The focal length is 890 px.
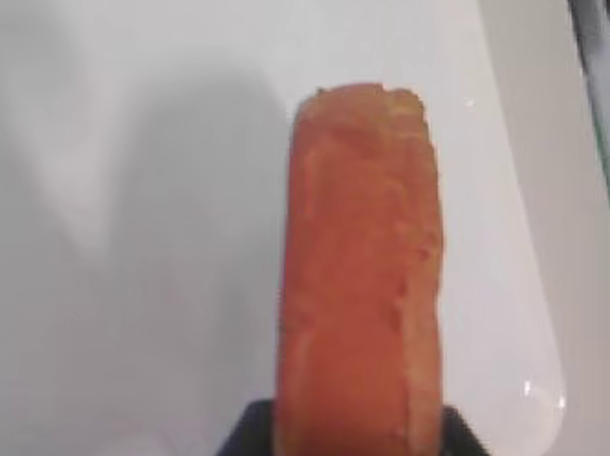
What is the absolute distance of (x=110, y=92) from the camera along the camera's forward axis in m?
0.188

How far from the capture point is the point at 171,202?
196 mm

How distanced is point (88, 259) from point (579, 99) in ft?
0.415

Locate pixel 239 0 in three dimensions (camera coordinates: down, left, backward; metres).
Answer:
(-0.050, 0.015, -0.201)

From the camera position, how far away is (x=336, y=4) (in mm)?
213

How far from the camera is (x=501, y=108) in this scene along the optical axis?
0.241 meters

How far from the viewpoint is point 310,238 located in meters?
0.093

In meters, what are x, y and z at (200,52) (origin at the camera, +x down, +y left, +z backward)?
(-0.038, 0.023, -0.197)

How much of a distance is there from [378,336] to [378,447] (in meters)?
0.011

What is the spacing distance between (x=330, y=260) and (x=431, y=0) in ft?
0.497

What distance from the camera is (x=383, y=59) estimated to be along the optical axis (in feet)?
0.724

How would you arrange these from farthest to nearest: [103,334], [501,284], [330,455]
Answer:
1. [501,284]
2. [103,334]
3. [330,455]

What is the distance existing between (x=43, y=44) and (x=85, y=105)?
1.4cm

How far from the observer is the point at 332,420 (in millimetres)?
88

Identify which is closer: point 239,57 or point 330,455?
point 330,455

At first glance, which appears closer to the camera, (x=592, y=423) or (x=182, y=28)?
(x=182, y=28)

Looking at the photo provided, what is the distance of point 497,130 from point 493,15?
3.0 cm

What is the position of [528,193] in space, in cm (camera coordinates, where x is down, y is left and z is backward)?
(-1.0, -6.2, -24.5)

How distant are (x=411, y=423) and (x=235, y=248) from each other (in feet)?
0.390

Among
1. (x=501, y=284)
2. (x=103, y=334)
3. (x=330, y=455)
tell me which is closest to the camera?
(x=330, y=455)

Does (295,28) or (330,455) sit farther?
(295,28)

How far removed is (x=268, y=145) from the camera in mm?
207

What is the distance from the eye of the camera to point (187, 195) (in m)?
0.197
